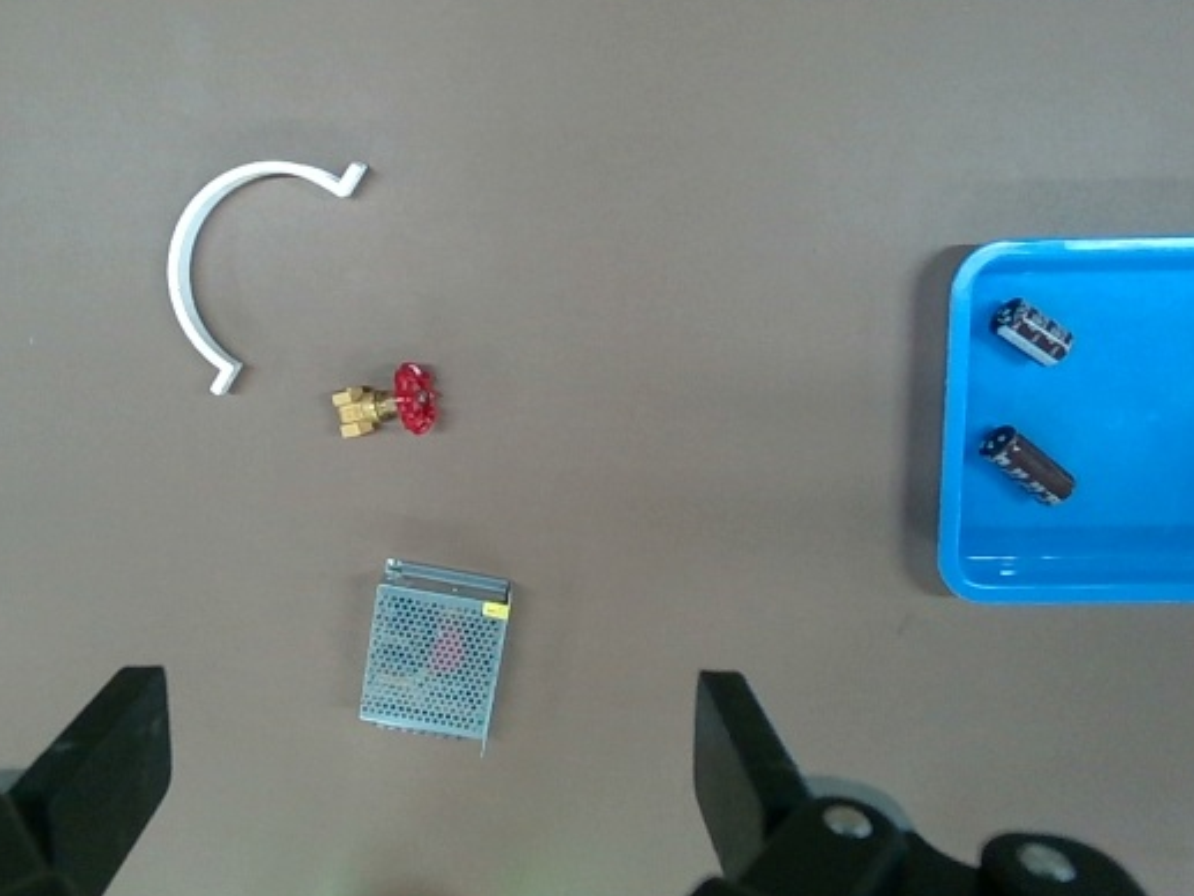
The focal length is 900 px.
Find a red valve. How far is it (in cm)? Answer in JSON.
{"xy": [416, 396], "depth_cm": 63.8}
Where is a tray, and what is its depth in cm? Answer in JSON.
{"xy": [1123, 412], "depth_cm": 65.5}
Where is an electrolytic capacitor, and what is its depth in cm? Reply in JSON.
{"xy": [1005, 446], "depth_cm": 63.7}
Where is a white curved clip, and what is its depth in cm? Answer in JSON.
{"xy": [181, 255], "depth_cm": 65.2}
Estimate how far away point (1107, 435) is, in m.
0.658
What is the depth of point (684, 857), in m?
0.720
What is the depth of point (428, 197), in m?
0.659
